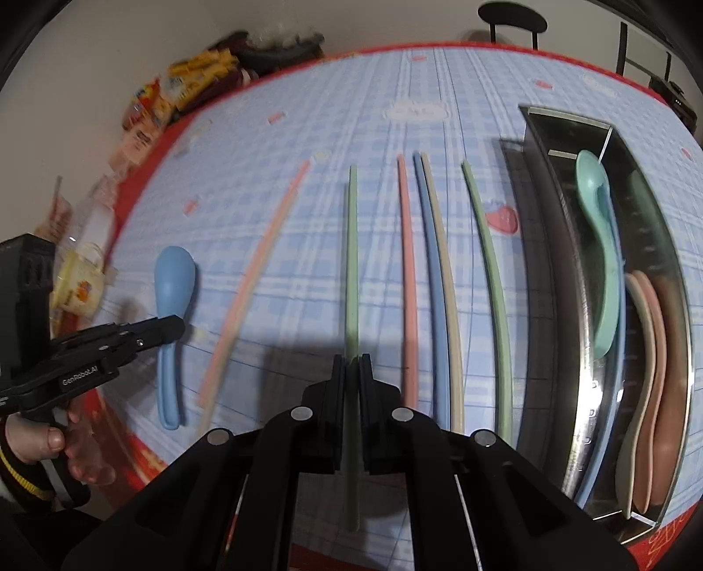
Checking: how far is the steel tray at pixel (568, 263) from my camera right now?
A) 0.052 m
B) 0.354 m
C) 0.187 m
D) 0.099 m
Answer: D) 0.099 m
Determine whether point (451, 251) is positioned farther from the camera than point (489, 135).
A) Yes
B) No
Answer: B) No
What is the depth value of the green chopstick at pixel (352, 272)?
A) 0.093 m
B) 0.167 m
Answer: B) 0.167 m
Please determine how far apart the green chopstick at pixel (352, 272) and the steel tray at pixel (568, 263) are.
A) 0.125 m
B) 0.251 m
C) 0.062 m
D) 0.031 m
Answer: A) 0.125 m
